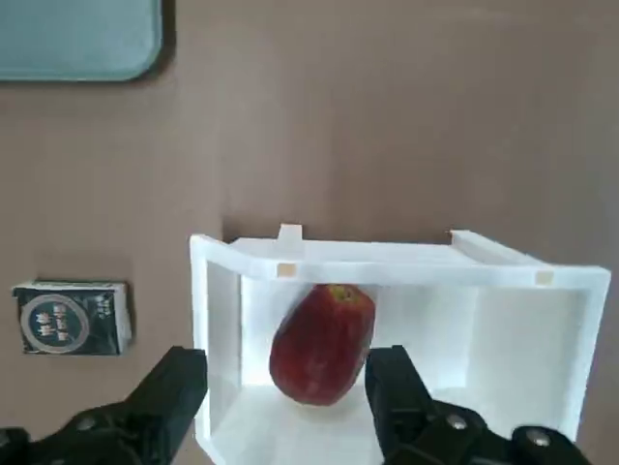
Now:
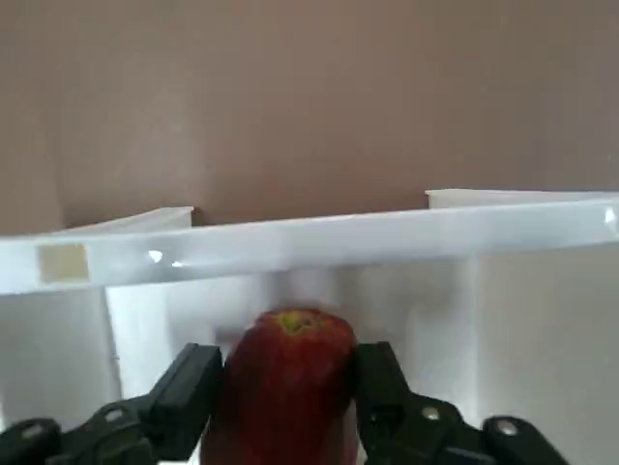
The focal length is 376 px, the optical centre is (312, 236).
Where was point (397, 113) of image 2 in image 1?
[438, 178]
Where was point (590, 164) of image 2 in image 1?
[568, 223]
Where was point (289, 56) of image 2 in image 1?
[373, 137]
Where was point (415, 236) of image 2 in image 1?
[436, 275]
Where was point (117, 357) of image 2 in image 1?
[242, 312]
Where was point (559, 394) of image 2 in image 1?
[514, 368]
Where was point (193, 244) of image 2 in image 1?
[341, 269]
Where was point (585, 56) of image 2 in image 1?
[573, 151]
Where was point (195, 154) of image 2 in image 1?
[306, 192]
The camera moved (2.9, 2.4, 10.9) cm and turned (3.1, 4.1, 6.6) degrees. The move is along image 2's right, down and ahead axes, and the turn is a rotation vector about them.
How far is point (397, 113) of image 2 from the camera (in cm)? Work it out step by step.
Match in image 1: (438, 178)
Lens distortion: small
Without the rotation = (438, 178) rotated by (-3.1, -4.1, -6.6) degrees = (402, 187)
Shift in y = 187 - 113 = 74 px
Pixels from centre = 187 - 236 = -49 px
Depth = (focal length * move down - pixels from centre * move ahead) / shift = (376 * 2.4 - (-49) * 10.9) / 74 = (902.4 - (-534.1)) / 74 = 1436.5 / 74 = 19.4 cm
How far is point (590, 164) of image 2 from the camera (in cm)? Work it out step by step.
Match in image 1: (568, 223)
Lens distortion: small
Without the rotation = (568, 223) rotated by (-3.1, -4.1, -6.6) degrees = (528, 217)
Shift in x = 528 - 590 = -62 px
Pixels from centre = 528 - 312 = 216 px
Depth = (focal length * move right - pixels from centre * move ahead) / shift = (376 * 2.9 - 216 * 10.9) / (-62) = (1090.4 - 2354.4) / (-62) = -1264 / (-62) = 20.4 cm
